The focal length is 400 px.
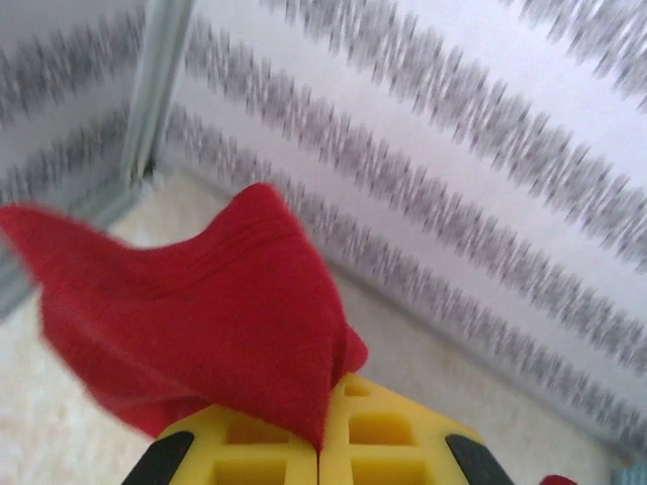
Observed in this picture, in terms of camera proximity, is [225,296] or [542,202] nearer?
[225,296]

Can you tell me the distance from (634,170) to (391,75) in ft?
0.950

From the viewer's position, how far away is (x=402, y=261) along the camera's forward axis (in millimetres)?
627

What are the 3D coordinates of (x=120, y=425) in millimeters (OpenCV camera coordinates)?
(-205, 188, 411)

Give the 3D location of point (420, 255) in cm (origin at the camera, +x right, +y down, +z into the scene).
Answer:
(15.8, 1.4, 60.9)

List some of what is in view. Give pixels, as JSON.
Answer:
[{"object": "t-shirt", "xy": [203, 323]}]

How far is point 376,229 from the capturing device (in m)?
0.604

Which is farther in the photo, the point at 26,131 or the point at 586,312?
the point at 586,312

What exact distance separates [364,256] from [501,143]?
0.267m

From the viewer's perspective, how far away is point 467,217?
542 mm

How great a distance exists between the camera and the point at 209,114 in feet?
1.849

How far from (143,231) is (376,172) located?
1.095 ft

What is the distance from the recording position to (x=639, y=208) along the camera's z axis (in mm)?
461

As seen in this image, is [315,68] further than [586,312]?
No

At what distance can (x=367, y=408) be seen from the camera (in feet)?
0.237

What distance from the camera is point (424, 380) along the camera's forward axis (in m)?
0.634

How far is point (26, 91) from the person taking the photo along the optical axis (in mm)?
360

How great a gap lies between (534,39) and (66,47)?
453mm
